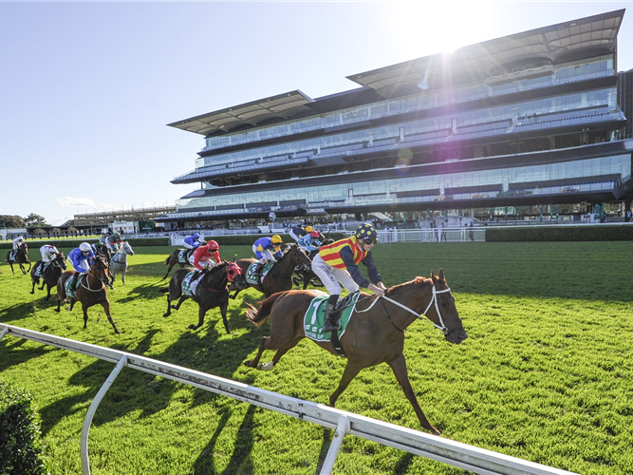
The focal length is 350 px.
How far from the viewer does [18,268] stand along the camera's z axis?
57.4 feet

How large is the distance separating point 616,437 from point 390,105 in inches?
1951

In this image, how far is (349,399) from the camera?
4.13m

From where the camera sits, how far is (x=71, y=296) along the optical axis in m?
7.49

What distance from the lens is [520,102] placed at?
131ft

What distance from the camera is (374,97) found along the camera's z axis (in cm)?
5036

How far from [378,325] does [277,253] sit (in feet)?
21.9

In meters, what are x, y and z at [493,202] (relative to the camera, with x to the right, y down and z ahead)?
(19.43, -3.83, 39.23)

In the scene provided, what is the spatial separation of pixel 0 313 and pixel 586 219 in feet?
127

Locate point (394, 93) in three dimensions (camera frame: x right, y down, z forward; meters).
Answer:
(10.64, -19.83, 48.51)

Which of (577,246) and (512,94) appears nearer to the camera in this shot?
(577,246)

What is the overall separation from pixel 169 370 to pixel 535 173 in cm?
4318

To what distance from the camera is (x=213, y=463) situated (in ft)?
10.3

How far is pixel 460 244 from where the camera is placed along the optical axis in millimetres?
21219

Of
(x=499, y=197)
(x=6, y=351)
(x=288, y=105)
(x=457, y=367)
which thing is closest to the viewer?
(x=457, y=367)

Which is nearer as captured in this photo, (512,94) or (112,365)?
(112,365)

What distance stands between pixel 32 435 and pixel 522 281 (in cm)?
1118

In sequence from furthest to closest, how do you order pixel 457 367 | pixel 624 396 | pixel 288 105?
1. pixel 288 105
2. pixel 457 367
3. pixel 624 396

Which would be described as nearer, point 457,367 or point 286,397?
point 286,397

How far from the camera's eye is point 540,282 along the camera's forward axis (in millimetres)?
10044

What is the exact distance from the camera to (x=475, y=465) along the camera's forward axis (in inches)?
64.0

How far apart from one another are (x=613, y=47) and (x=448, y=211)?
23059 mm

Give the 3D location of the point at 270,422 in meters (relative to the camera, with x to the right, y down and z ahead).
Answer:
(-0.50, 2.00, 3.76)
